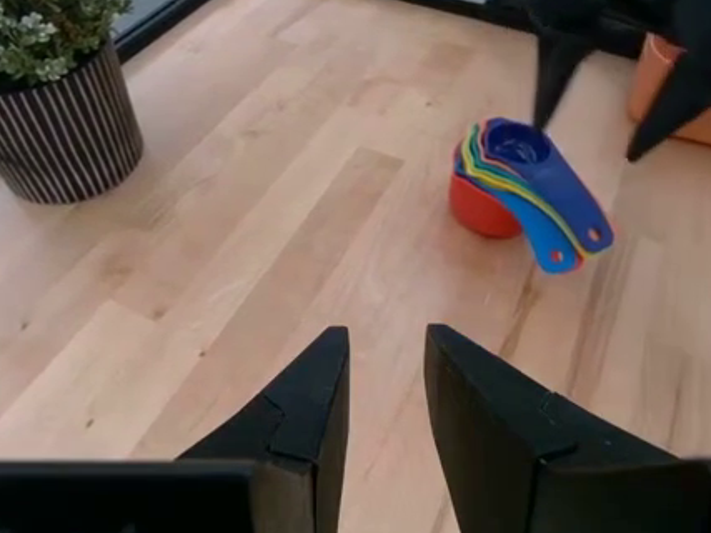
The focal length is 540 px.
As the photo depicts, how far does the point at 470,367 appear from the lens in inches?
3.37

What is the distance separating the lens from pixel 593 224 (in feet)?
1.259

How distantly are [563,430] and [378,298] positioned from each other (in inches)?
13.81

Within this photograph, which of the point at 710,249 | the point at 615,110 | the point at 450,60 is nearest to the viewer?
the point at 710,249

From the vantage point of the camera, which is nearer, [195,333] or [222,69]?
[195,333]

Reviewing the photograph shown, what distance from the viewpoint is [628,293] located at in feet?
1.400

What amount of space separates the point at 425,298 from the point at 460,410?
0.336 m

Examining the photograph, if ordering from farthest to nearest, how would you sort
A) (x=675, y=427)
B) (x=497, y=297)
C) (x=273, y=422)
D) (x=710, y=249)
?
1. (x=710, y=249)
2. (x=497, y=297)
3. (x=675, y=427)
4. (x=273, y=422)

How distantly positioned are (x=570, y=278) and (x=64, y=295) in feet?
1.306

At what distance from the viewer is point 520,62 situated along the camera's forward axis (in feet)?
2.040

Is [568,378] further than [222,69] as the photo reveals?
No

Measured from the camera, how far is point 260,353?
38.4cm

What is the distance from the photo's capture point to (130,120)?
480mm

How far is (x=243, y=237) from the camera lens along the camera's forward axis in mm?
451

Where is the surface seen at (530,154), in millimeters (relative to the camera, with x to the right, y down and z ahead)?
(128, -83, 399)

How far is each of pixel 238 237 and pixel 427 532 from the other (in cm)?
26.4

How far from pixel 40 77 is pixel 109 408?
22.9cm

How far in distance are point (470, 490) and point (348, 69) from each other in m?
0.583

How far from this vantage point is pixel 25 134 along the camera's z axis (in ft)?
1.320

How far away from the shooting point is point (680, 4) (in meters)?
0.283

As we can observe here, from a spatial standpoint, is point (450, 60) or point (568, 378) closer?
point (568, 378)

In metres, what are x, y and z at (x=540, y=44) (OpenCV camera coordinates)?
(0.110, -0.133, 0.324)

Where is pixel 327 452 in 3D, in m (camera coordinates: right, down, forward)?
(-0.004, 0.024, 0.070)
